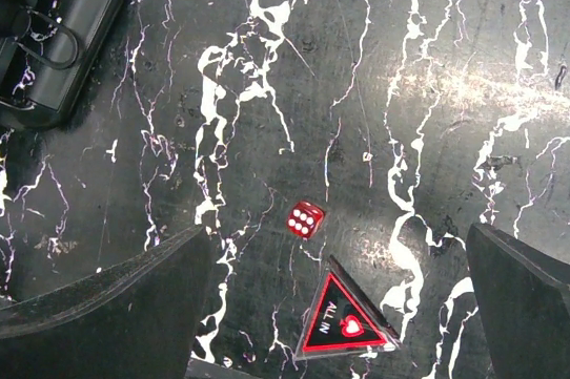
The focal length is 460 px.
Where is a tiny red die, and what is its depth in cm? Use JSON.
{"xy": [305, 218], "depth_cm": 28.0}
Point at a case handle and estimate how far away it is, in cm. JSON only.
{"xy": [34, 18], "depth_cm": 31.2}
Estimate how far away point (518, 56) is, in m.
0.266
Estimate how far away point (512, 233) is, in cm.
27.2
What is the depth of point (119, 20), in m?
0.318
